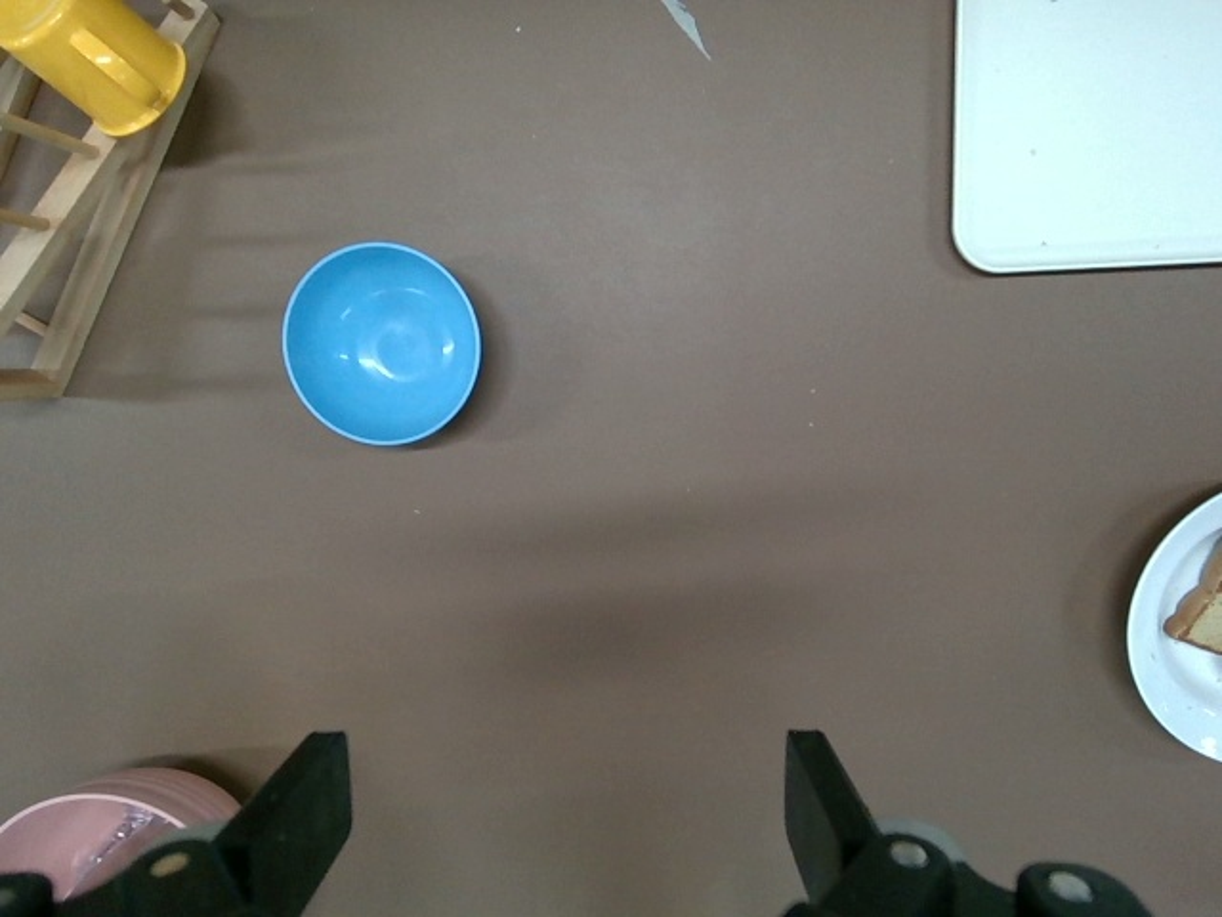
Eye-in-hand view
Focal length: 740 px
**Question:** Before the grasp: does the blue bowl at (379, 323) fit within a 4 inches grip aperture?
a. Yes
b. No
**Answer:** b.

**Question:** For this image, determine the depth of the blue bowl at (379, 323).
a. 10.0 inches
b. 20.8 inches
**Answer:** b.

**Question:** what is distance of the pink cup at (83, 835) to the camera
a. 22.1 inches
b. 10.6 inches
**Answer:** a.

